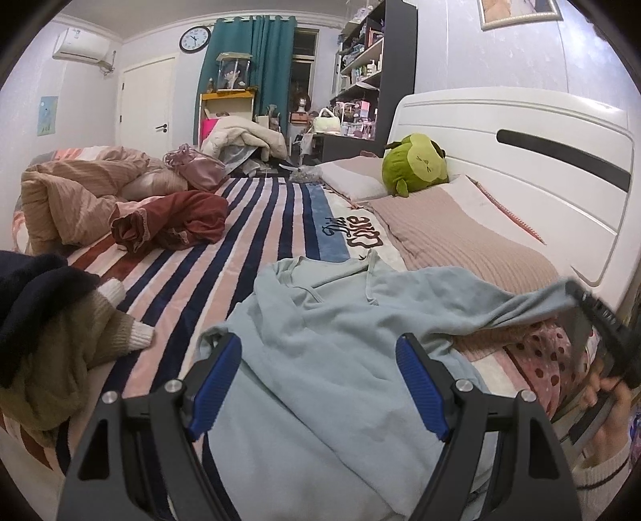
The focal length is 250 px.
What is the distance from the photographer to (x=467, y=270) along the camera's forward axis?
0.34 metres

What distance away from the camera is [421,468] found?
0.530 ft

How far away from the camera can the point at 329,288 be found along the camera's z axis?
0.40 m

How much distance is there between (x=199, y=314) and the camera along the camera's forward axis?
13.04 inches

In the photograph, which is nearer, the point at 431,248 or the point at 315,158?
the point at 431,248

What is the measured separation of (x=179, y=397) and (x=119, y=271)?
0.50m

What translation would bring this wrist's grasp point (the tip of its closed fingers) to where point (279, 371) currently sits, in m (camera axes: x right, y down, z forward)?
(-0.041, 0.073, 0.111)

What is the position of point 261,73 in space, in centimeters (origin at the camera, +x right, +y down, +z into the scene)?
(-67.1, -227.6, 209.8)

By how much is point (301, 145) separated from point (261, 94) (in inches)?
44.83

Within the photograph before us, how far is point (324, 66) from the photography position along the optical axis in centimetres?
227.5

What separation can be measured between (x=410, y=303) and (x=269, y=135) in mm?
1830

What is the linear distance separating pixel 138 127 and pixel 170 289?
3375mm

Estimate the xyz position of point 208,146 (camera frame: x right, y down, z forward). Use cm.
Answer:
(-82.1, -92.1, 152.8)

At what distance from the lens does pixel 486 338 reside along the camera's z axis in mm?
302

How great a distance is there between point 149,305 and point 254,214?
490 mm

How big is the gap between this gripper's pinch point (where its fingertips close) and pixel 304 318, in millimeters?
191

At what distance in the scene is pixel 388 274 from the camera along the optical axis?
41.1 cm

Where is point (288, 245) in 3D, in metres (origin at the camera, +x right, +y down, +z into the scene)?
(-0.072, -0.057, 0.568)

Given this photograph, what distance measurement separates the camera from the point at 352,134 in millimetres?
1564

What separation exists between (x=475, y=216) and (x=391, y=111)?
3.719 feet

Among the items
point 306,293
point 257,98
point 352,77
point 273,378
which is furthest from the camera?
point 257,98

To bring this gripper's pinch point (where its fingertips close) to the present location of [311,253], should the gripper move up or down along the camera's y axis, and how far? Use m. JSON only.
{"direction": "up", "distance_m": 0.071}

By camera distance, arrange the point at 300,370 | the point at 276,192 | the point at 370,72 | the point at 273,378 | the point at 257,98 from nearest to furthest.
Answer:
the point at 273,378 < the point at 300,370 < the point at 276,192 < the point at 370,72 < the point at 257,98

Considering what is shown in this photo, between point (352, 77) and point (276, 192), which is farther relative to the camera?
point (352, 77)

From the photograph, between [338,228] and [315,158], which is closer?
[338,228]

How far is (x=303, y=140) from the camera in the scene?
189.0 centimetres

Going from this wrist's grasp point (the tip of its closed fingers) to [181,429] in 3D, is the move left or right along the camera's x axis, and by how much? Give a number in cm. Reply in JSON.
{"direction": "left", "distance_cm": 3.9}
